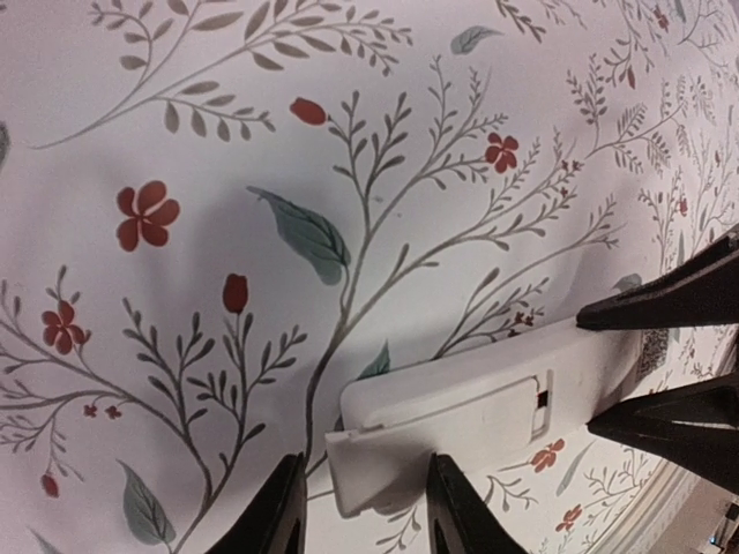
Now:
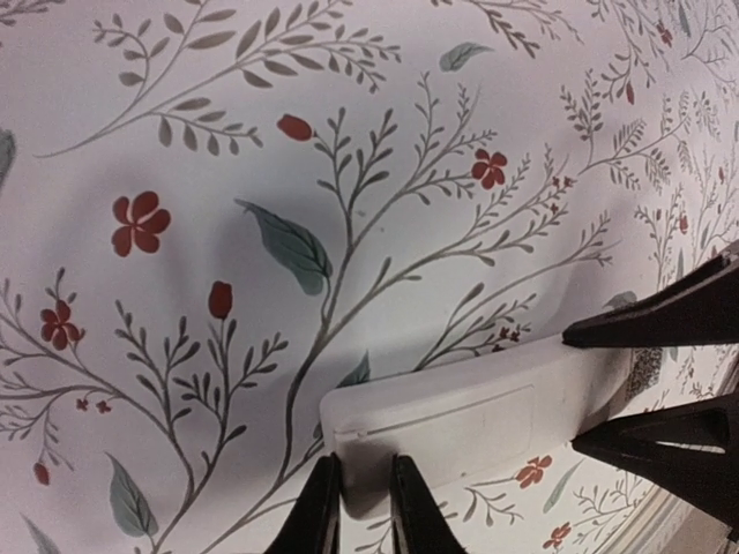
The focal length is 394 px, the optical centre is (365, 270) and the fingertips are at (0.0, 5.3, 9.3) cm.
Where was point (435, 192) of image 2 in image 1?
[451, 176]
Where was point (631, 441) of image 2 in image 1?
[646, 421]
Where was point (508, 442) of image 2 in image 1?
[527, 428]
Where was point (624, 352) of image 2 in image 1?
[634, 334]
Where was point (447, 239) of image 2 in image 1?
[463, 224]
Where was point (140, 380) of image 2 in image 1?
[152, 381]
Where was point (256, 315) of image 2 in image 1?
[273, 308]
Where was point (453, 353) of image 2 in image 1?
[471, 339]
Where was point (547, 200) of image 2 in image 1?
[557, 183]
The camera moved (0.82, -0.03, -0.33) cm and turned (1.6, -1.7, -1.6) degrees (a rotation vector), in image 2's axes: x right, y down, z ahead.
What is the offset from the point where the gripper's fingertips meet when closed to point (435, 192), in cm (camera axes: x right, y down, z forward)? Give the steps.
In image 1: (451, 176)
Lens distortion: small
With the camera's turn undone = (451, 176) rotated by (-1.6, 1.7, 1.6) degrees = (465, 190)
Parallax in x = 465 − 435 = 30 px
Pixels from centre = 465 − 365 = 100 px
Depth = (focal length × move right − pixels from centre × move ahead) ÷ parallax = (394 × 0.82 − 100 × (-0.33)) ÷ 30 = (323.08 − (-33)) ÷ 30 = 356.08 ÷ 30 = 11.9 cm
Right of the camera = (x − centre x) × depth ÷ focal length = (435 − 365) × 11.9 ÷ 394 = 2.1 cm
Down from the camera = (y − centre y) × depth ÷ focal length = (192 − 270) × 11.9 ÷ 394 = -2.4 cm
Offset = (right, down, depth) − fingertips = (2.1, -2.4, 11.9) − (0.0, 5.3, 9.3) = (2.1, -7.7, 2.6) cm
Between the fingers? no
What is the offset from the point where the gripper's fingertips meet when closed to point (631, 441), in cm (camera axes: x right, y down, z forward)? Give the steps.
In image 1: (646, 421)
Lens distortion: too large to triangulate
Estimated depth ≈ 10.3 cm
Right of the camera ≈ 8.9 cm
Down from the camera ≈ 5.7 cm
Offset = (right, down, depth) − fingertips = (8.9, 5.7, 10.3) − (0.0, 5.3, 9.3) = (8.9, 0.4, 1.0) cm
Between the fingers? no
